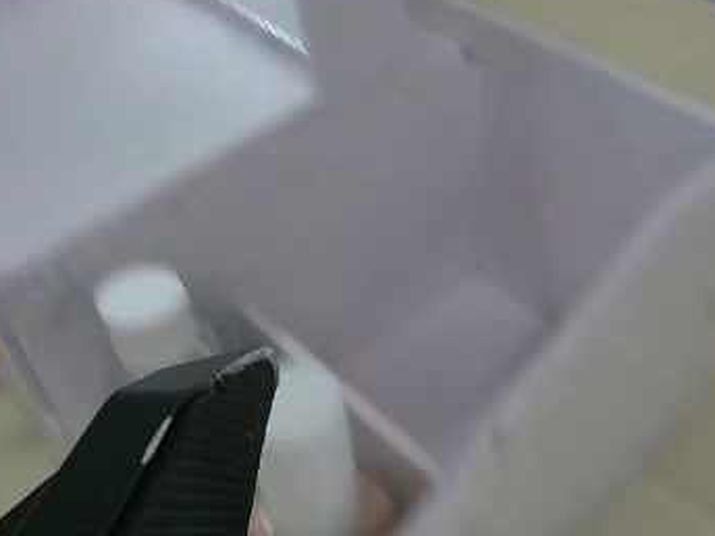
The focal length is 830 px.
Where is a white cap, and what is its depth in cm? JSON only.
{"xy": [140, 302], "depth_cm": 21.3}
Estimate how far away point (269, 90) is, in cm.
27.7
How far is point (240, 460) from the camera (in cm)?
8.9
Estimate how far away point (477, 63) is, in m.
0.297
